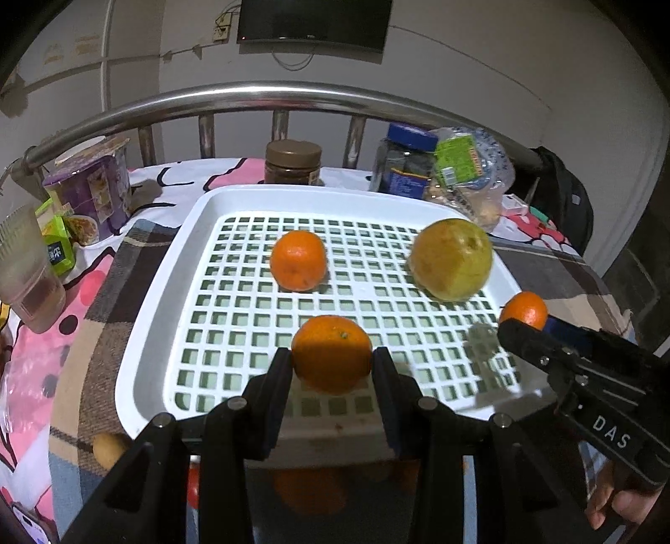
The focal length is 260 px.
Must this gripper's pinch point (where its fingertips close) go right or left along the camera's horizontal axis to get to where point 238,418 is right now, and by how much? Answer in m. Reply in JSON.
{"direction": "left", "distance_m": 0.029}

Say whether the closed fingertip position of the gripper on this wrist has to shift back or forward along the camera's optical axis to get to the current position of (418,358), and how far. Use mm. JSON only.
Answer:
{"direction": "forward", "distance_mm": 40}

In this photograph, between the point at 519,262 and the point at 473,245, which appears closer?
the point at 473,245

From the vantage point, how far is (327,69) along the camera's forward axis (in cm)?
101.4

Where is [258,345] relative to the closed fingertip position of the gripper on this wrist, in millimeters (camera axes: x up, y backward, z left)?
(-2, -30, 47)

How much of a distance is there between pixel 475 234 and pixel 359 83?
4.676ft

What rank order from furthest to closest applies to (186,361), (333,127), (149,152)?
1. (333,127)
2. (149,152)
3. (186,361)

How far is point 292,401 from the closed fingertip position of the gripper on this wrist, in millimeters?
39

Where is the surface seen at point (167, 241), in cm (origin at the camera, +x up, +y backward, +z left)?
(4.9, -22.8, 17.2)

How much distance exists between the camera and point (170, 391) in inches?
5.00

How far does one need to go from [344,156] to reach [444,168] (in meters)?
0.229

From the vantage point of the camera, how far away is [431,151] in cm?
25.4

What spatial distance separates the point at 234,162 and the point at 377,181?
252 mm

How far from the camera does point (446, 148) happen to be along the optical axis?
0.289m

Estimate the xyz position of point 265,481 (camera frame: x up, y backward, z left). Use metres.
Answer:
(-0.108, -0.111, 0.037)

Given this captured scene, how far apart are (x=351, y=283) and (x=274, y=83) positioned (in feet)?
1.297

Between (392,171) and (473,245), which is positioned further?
(392,171)

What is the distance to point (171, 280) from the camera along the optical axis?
15.9 centimetres

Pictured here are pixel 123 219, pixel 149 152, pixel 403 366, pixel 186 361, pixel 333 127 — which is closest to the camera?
pixel 186 361

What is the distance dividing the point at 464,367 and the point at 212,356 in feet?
0.583

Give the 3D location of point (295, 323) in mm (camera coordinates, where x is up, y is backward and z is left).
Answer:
(-25, -176, 25)

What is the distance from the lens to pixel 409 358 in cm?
17.0

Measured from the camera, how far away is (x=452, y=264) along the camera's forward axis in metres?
0.173

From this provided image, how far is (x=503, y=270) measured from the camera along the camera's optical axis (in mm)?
223

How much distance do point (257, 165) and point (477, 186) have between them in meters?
0.343

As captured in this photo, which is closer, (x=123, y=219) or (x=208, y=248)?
(x=208, y=248)

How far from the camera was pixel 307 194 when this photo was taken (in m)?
0.262
